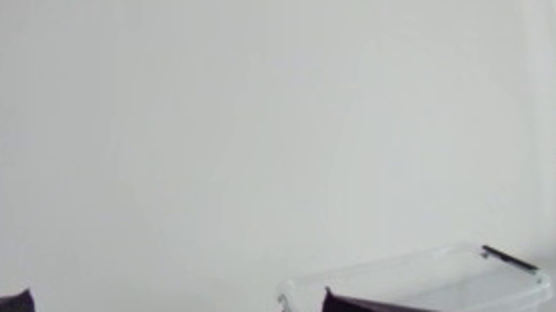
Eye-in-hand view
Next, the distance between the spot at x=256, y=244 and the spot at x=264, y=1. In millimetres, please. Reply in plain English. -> They're about 420mm apart.
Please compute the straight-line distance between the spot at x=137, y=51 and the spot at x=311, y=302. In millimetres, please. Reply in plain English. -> 474mm
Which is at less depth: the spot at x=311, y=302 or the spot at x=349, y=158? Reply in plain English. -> The spot at x=311, y=302, by the look of it.
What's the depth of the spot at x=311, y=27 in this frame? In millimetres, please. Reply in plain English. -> 782mm.
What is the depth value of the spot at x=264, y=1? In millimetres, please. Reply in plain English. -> 759mm, roughly.
